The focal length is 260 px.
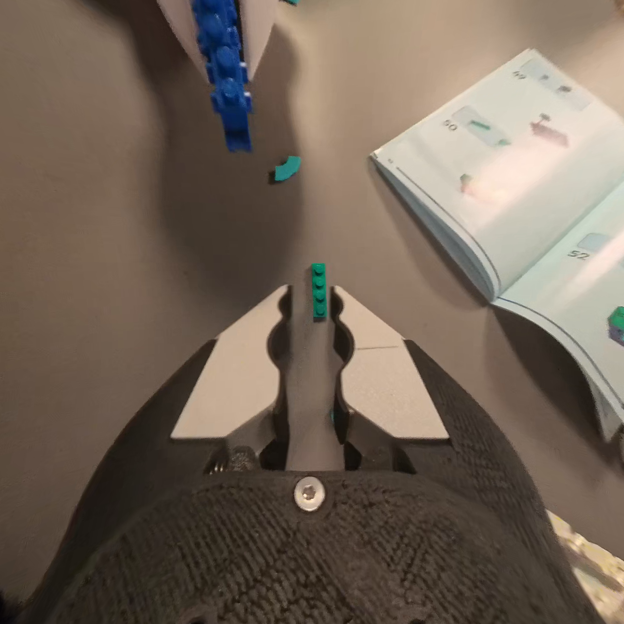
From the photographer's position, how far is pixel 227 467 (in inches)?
2.59

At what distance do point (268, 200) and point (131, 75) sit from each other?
113 mm

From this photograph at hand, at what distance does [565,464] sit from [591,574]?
62mm

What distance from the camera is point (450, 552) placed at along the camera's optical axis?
0.043m

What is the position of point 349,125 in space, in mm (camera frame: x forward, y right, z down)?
(176, 25, -125)

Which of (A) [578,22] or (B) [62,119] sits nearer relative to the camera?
(B) [62,119]

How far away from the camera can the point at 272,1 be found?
8.6 centimetres

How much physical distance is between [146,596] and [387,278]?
0.160 m

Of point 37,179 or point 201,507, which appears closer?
point 201,507

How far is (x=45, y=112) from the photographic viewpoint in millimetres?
150

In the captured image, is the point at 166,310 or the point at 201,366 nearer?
the point at 201,366

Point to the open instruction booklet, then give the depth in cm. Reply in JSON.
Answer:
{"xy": [506, 168], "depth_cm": 17.4}

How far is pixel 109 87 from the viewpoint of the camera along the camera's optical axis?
15.7 cm

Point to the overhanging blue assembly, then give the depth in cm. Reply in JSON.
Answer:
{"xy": [227, 74], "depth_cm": 7.4}

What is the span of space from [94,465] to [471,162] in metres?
0.281

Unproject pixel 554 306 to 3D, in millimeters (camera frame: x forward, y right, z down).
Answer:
(157, 145, -3)

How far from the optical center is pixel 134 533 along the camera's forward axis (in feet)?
0.148

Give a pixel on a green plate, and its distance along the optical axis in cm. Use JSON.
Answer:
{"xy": [319, 290], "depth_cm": 15.4}

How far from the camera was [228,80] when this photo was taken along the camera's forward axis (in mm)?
73

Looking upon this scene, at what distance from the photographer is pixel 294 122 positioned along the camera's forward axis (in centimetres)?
17.1
